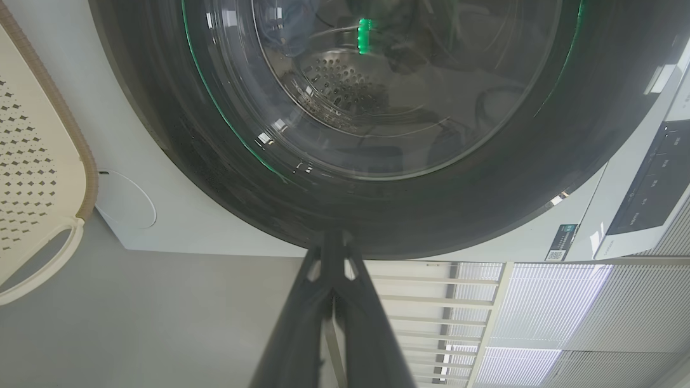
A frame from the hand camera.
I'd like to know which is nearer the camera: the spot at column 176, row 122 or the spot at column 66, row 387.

the spot at column 176, row 122

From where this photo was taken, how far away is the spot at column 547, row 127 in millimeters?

266 mm

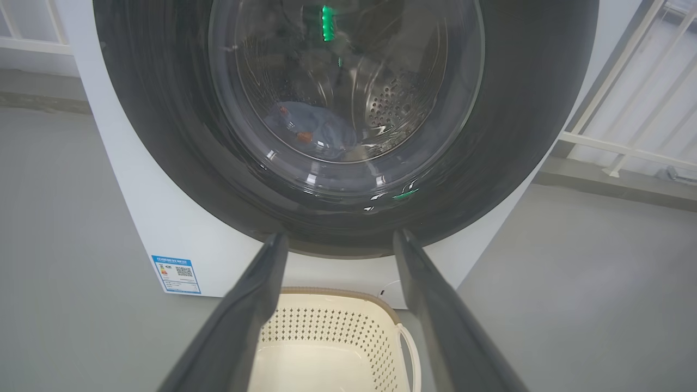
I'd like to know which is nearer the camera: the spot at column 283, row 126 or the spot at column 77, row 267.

the spot at column 283, row 126

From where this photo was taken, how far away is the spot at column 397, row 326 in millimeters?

379 mm

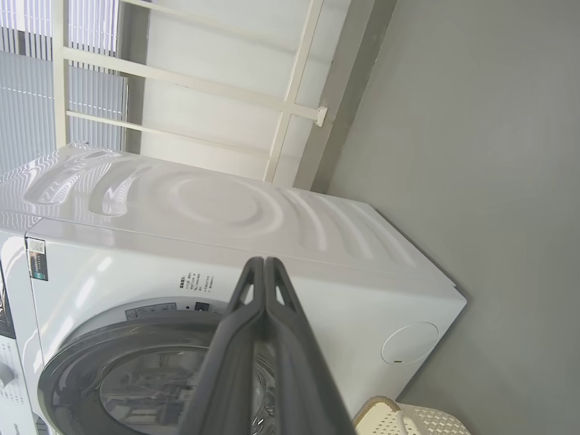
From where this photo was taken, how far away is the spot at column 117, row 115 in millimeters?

1028 mm

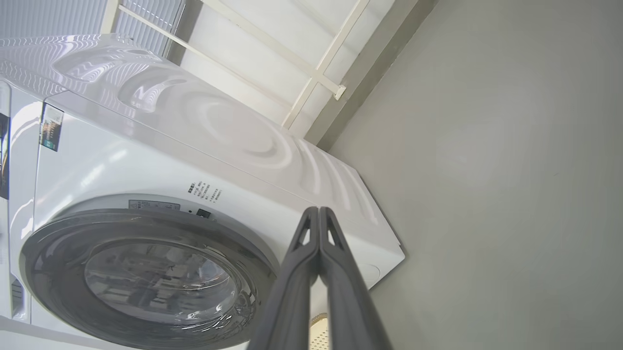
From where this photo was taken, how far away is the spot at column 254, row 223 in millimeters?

405 mm

